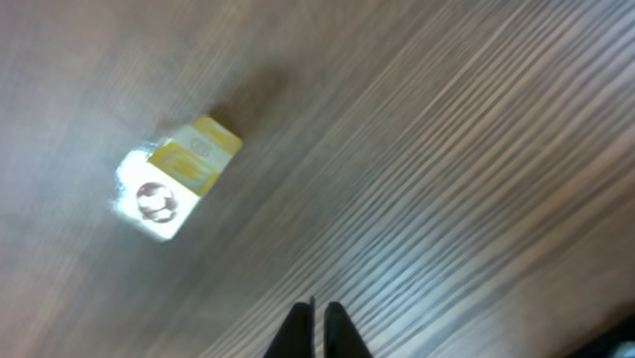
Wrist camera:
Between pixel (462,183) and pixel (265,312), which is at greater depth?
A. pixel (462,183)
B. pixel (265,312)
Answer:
B
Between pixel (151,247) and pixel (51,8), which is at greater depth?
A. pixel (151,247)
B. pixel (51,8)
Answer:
A
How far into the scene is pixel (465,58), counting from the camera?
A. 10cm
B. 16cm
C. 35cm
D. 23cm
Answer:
D
